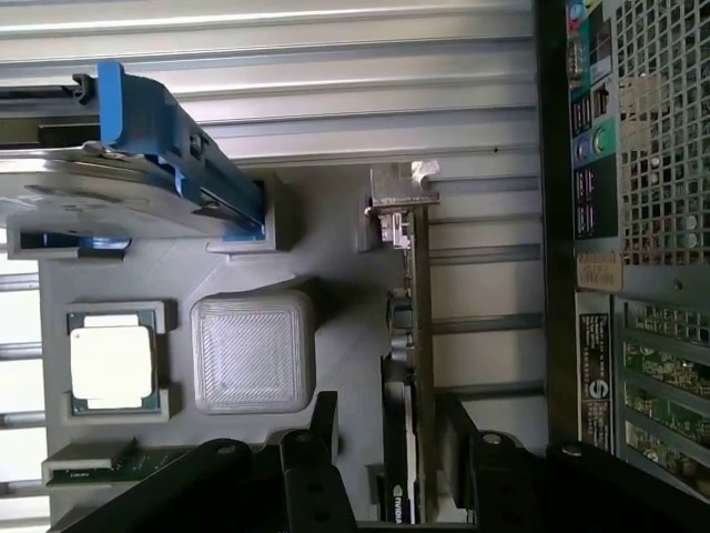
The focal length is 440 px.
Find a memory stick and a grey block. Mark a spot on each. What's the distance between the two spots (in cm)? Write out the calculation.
Memory stick: pixel (124, 471), depth ≈ 21.8 cm
Grey block: pixel (253, 350), depth ≈ 10.2 cm
Offset in the image plane ≈ 12.4 cm
Depth offset = 21.8 - 10.2 = 11.6 cm
Total distance = √(offset in the image plane² + depth offset²) = √(12.4² + 11.6²) = 17.0 cm
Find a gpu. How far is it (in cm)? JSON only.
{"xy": [409, 368], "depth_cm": 16.9}
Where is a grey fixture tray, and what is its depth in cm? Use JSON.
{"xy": [334, 255], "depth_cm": 24.2}
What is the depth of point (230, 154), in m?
0.250
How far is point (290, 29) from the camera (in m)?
0.248
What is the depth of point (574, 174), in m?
0.228
